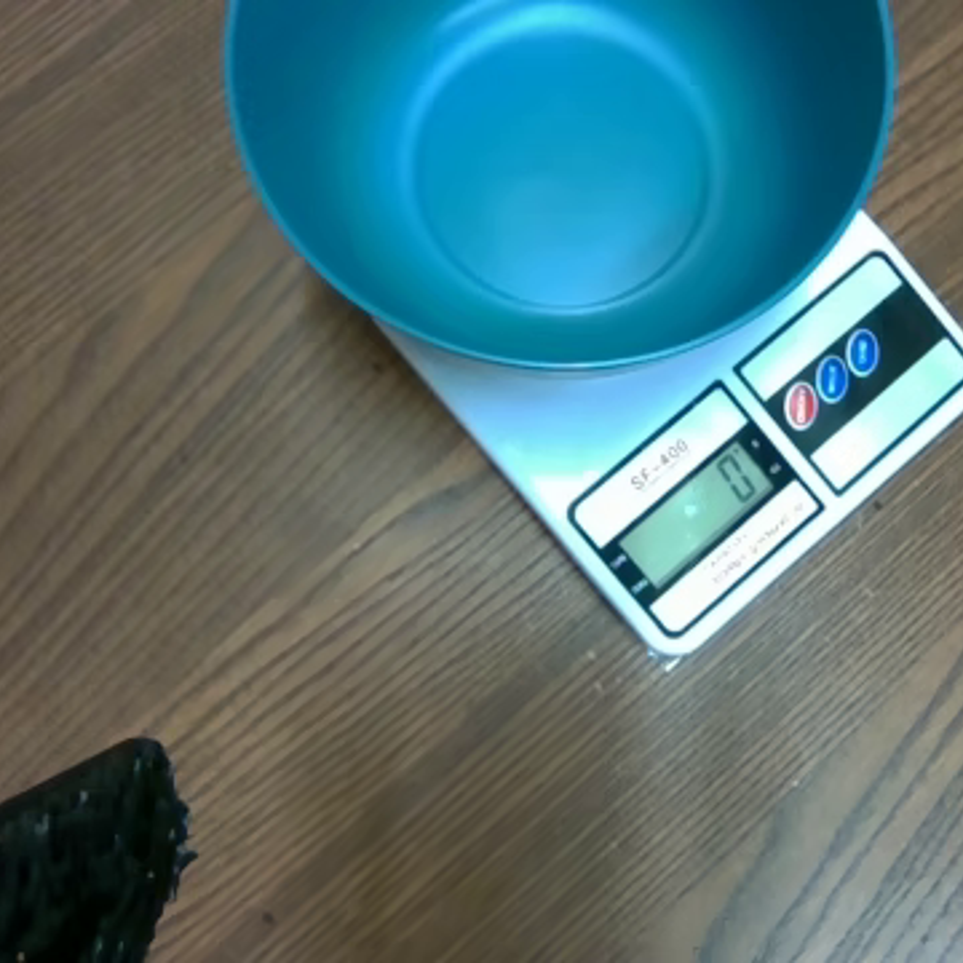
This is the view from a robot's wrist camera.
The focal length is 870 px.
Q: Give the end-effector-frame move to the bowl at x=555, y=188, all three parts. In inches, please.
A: 0.6 inches to the left, then 1.4 inches up, then 8.6 inches forward
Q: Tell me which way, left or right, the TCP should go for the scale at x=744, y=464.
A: right
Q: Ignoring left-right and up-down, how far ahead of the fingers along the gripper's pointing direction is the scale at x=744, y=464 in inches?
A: about 7.5 inches
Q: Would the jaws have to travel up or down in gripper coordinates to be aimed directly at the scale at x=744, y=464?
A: down
